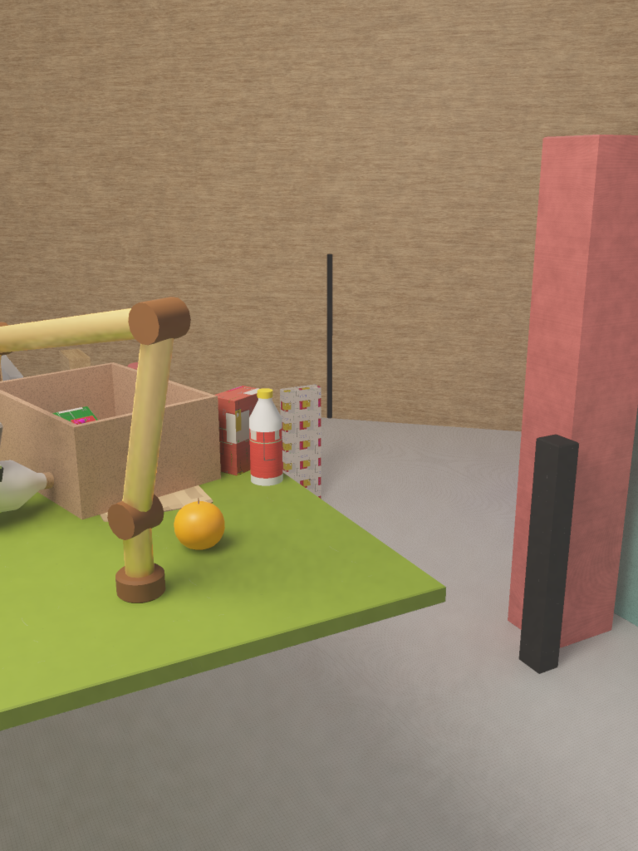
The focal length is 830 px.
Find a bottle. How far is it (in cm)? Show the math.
Location: (266, 441)
Opposite edges: (265, 388), (265, 484)
Size in the image = 484 − 388 = 96 px
True size ≈ 19.0 cm
Distance = focal length × true size ÷ size in the image = 830 × 19.0 ÷ 96 = 164.3 cm
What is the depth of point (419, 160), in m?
4.499
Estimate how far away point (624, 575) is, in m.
2.767
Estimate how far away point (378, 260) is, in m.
4.707
